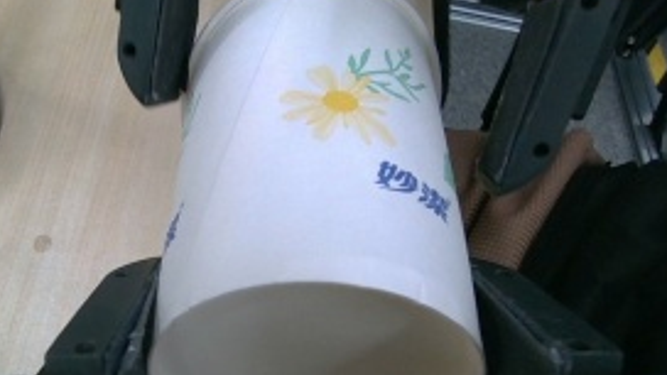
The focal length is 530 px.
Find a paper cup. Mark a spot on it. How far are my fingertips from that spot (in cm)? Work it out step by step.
Where the fingertips would meet: pixel (303, 298), depth ~ 11.4 cm
Paper cup: pixel (317, 366), depth ~ 7.5 cm
Forward = object depth - fingertip depth = 7.5 - 11.4 = -3.9 cm
Right of the fingertips ~ -0.1 cm
Down from the fingertips ~ 0.7 cm
Distance = sqrt(forward**2 + right**2 + down**2) = sqrt((-3.9)**2 + (-0.1)**2 + 0.7**2) = 4.0 cm
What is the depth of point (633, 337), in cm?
24.3
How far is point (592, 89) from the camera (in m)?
0.106
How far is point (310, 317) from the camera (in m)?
0.067
